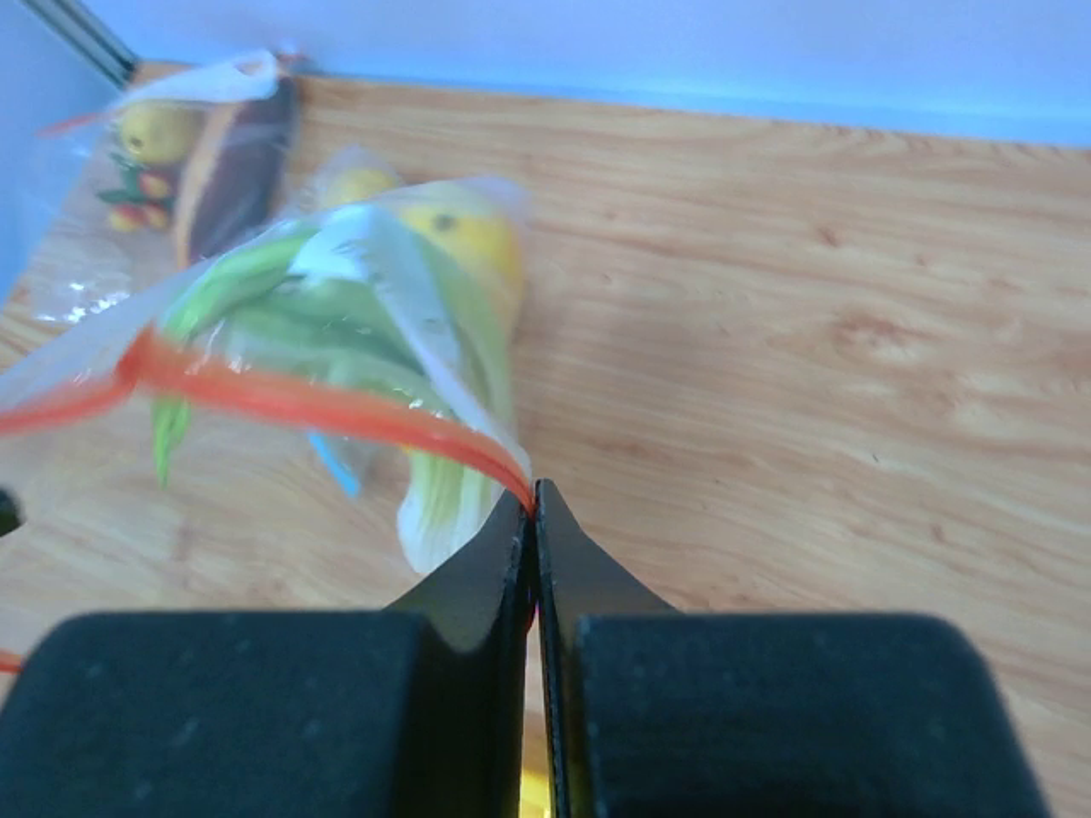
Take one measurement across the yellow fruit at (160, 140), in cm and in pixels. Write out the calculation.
Physical size ≈ 4.9 cm
Edge pixels: (160, 103), (160, 164)
Apparent size = 164 - 103 = 61 px
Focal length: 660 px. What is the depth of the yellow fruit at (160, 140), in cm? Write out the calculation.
Distance = focal length · physical size / apparent size = 660 · 4.9 / 61 = 53.0 cm
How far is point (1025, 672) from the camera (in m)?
0.331
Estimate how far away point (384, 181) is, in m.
0.473
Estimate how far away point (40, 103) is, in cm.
66.3
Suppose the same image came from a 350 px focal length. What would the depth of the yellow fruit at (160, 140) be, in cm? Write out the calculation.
Distance = focal length · physical size / apparent size = 350 · 4.9 / 61 = 28.1 cm
